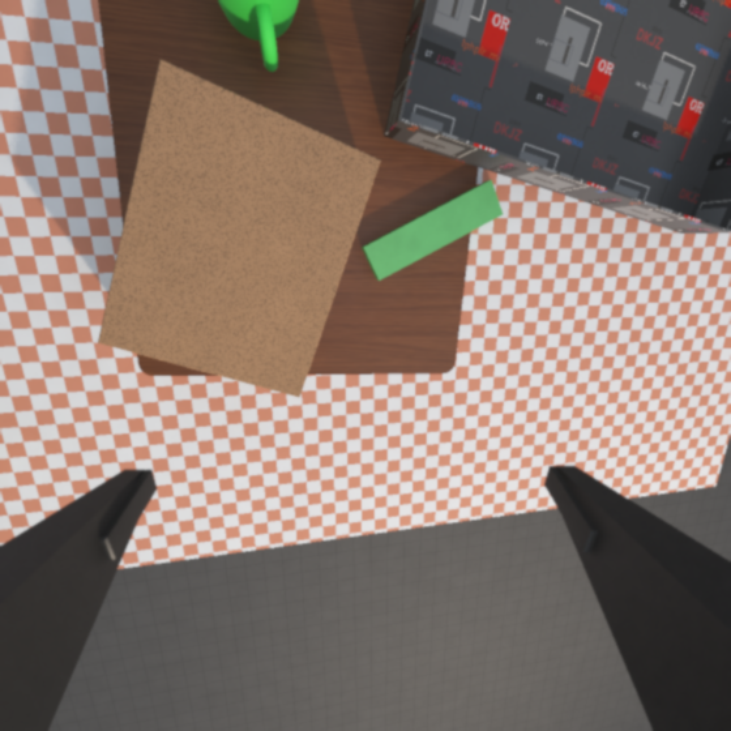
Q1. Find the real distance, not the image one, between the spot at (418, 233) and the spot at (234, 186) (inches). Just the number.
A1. 6.9

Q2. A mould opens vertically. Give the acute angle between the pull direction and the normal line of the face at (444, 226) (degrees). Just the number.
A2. 0

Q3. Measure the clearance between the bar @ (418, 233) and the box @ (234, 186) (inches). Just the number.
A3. 0.8

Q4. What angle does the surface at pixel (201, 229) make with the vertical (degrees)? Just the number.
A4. 90

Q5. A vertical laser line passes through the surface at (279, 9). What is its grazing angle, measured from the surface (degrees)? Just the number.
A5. 4

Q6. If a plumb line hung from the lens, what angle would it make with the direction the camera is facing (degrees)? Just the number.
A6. 20

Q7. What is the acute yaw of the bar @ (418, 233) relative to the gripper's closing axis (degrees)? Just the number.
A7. 27

